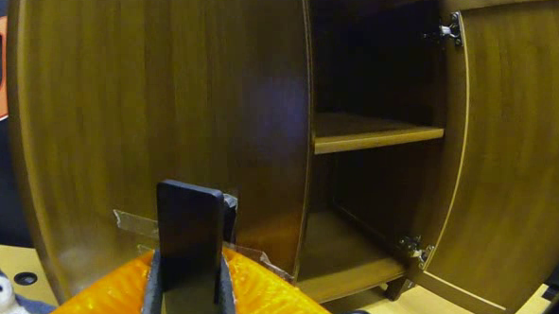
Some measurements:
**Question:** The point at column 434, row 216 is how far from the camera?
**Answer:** The point at column 434, row 216 sits about 16.1 inches away.

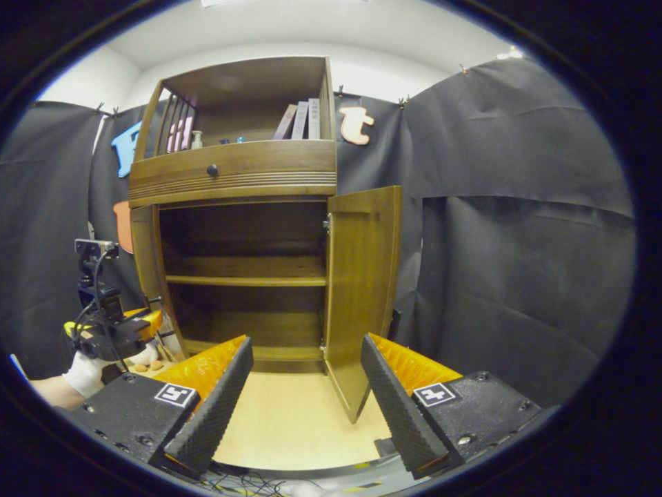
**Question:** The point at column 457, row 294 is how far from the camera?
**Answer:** The point at column 457, row 294 sits about 33.2 inches away.

